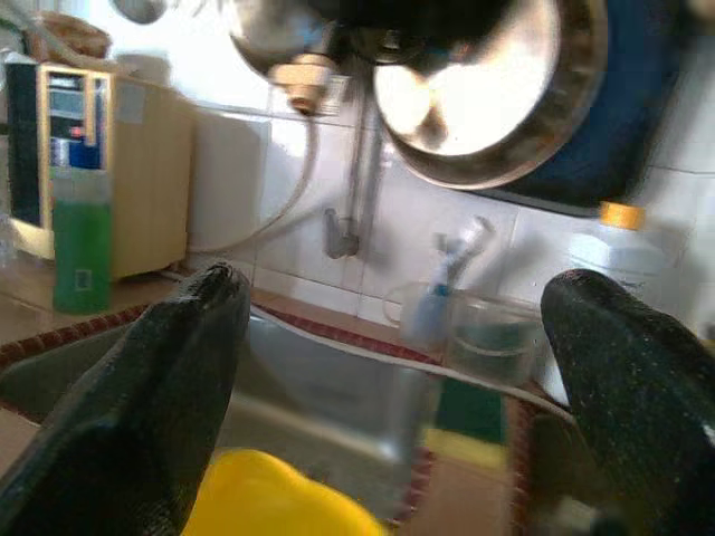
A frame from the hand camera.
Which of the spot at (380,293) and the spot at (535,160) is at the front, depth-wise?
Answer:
the spot at (535,160)
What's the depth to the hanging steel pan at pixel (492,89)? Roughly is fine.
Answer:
around 482 millimeters
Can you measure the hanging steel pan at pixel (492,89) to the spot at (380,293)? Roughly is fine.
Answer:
around 311 millimeters
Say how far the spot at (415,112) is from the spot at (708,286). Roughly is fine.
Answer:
around 392 millimeters
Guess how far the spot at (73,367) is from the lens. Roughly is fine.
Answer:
around 494 millimeters
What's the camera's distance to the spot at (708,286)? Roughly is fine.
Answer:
around 514 millimeters
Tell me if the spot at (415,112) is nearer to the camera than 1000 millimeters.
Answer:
yes
